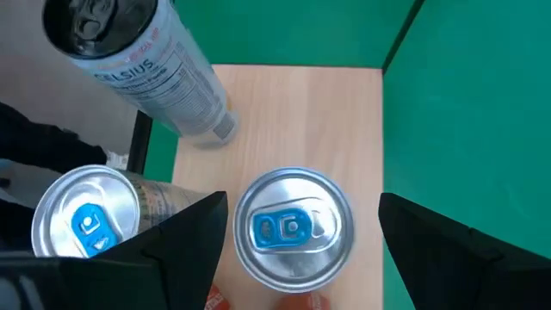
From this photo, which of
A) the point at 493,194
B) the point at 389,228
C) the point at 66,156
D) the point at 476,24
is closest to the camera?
the point at 389,228

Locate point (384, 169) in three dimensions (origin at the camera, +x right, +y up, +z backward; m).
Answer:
(0.115, -0.013, -0.298)

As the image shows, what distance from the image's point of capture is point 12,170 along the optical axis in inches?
47.98

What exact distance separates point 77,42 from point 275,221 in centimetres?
12.0

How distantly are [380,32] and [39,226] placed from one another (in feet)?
1.209

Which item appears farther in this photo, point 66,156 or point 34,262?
point 66,156

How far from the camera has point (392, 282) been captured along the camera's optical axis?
0.268m

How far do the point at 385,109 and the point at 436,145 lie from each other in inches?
2.60

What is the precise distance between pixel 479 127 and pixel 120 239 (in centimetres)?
34.6

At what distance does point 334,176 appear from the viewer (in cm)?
25.7

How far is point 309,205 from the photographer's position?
0.122 meters

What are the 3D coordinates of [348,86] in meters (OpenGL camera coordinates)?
(0.071, 0.070, -0.280)

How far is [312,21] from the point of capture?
1.164ft

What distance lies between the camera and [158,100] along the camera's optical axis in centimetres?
16.2

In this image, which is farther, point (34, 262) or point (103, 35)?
point (103, 35)

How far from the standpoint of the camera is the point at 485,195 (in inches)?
11.06

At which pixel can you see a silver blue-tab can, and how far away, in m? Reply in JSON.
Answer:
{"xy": [293, 228], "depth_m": 0.119}

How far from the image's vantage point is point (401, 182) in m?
0.292
